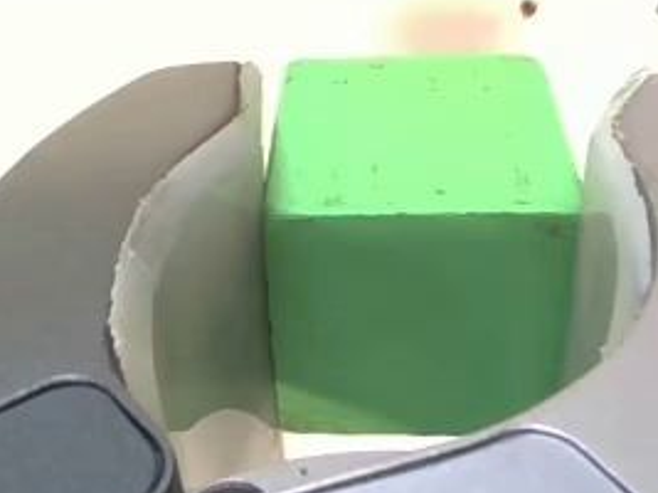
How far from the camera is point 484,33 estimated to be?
27.0 cm

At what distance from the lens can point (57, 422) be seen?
7.1 centimetres

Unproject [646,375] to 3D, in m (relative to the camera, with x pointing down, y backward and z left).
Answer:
(0.009, -0.067, -0.021)

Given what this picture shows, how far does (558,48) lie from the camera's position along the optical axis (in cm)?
27.3

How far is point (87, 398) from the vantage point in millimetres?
73

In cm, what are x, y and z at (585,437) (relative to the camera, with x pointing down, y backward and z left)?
(1.2, -6.4, -1.6)

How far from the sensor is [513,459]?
0.062 m

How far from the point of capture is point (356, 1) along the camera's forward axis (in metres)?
0.264

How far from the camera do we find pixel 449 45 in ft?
0.892

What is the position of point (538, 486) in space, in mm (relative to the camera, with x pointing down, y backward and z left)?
(15, -61, -13)

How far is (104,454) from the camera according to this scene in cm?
6.9

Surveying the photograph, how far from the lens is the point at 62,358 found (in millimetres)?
76
